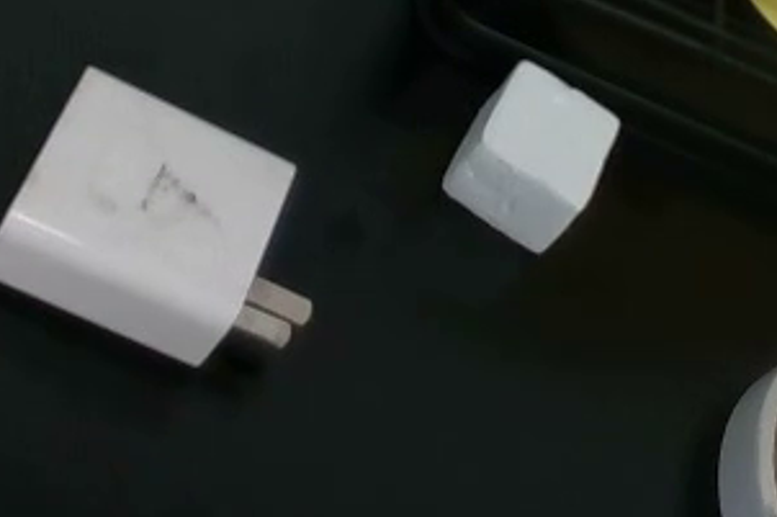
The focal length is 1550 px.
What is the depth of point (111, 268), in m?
0.341
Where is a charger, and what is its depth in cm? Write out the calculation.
Location: (137, 225)
Edges: (32, 168), (310, 303)
Apparent size = sqrt((310 - 32)^2 + (303 - 168)^2) = 309 px
True size: about 7.2 cm
Distance from the camera = focal length * true size / apparent size = 1550 * 7.2 / 309 = 36.1 cm
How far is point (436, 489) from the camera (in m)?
0.379
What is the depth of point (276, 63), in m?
0.430
